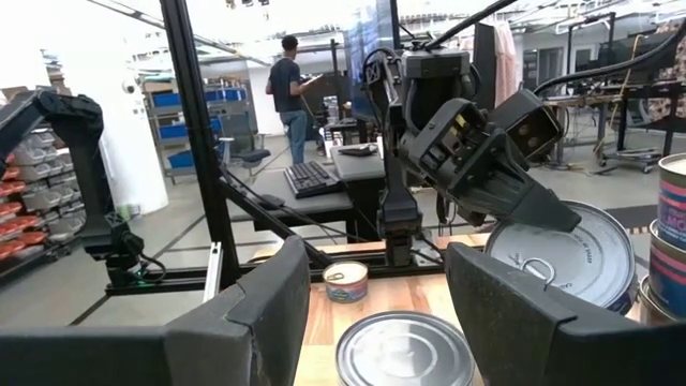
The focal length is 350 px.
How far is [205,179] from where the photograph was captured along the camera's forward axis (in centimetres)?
66.5

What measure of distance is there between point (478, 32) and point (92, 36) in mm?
3938

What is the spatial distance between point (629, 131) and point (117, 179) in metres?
6.447

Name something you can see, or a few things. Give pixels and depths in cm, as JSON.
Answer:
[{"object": "gold-topped tin", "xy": [345, 281], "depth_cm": 64.4}]

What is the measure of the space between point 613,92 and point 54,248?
615.8 cm

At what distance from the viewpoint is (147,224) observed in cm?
377.8

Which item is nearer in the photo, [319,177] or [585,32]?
[319,177]

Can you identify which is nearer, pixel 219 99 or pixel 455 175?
pixel 455 175

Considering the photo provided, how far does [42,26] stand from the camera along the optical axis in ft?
10.840

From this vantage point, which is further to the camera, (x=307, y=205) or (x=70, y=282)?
(x=70, y=282)

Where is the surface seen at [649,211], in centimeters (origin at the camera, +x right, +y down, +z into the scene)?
(252.4, 14.6, 287.0)

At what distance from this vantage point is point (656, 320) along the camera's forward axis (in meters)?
0.208

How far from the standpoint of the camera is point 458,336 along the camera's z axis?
0.229 metres

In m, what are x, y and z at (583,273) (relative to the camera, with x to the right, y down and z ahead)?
(0.156, 0.053, 0.227)

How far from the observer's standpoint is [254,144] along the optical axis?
5.097 meters

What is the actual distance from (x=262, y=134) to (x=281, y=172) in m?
4.008

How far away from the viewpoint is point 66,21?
343.7 centimetres

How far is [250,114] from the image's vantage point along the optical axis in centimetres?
527.3
